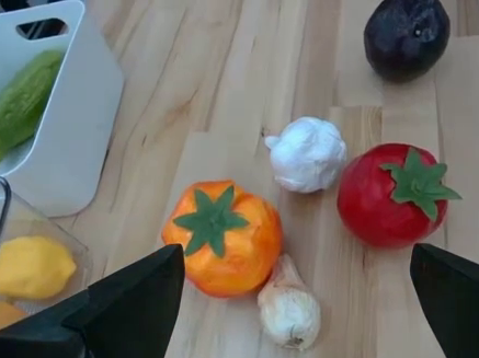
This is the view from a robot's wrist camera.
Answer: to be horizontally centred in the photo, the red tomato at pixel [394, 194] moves left.
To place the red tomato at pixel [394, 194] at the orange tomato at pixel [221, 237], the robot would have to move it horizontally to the left in the image.
